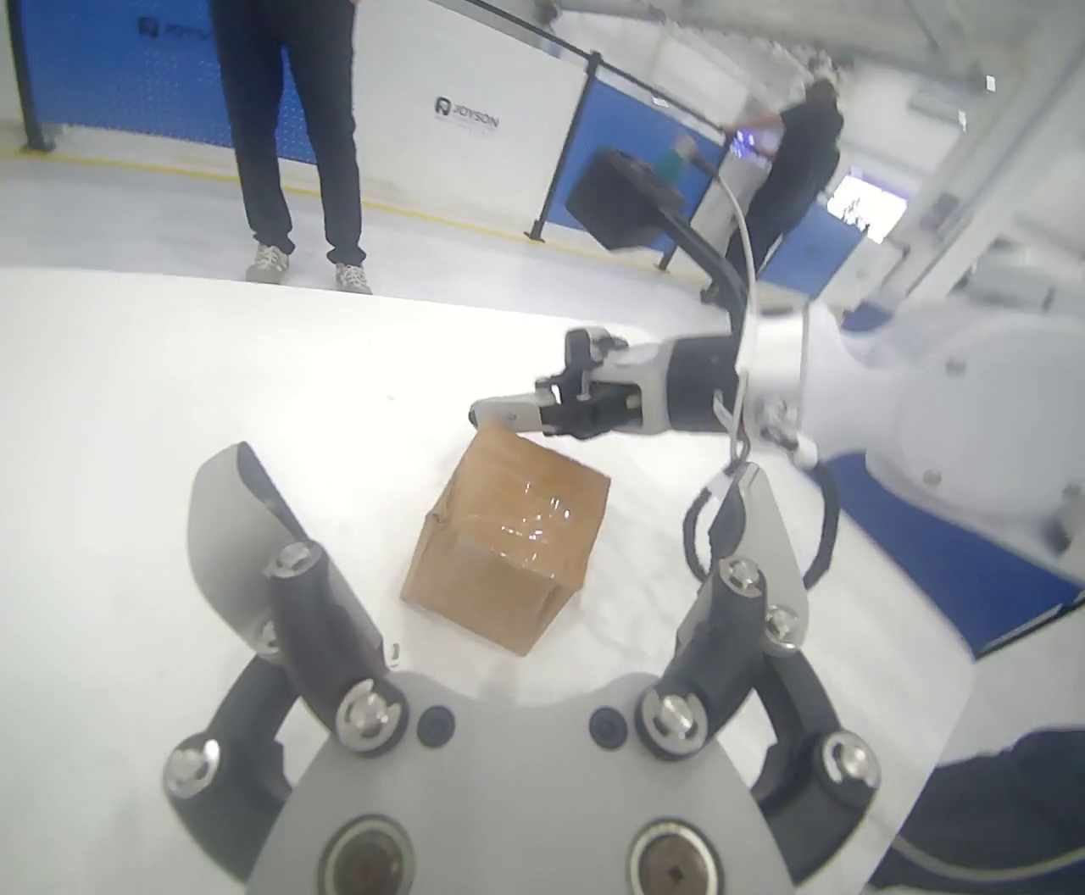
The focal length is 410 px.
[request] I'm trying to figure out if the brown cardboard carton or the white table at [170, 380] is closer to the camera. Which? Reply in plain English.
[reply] The nearer to the camera, of the brown cardboard carton and the white table, is the brown cardboard carton.
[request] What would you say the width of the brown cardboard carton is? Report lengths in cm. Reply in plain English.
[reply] Measured across, the brown cardboard carton comes to 7.4 centimetres.
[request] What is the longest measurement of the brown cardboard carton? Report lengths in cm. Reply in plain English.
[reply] Measured along its longest side, the brown cardboard carton is about 10.7 centimetres.
